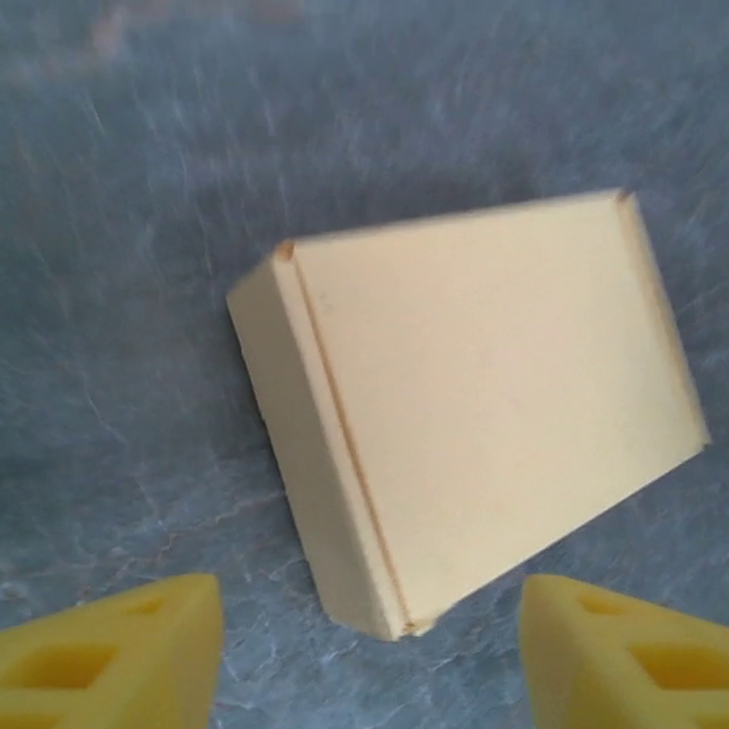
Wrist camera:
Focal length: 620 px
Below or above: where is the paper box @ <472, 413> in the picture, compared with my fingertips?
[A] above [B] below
[A] above
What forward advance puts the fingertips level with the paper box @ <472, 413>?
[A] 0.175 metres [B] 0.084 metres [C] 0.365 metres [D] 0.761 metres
[B] 0.084 metres
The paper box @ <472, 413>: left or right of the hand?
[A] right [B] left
[A] right
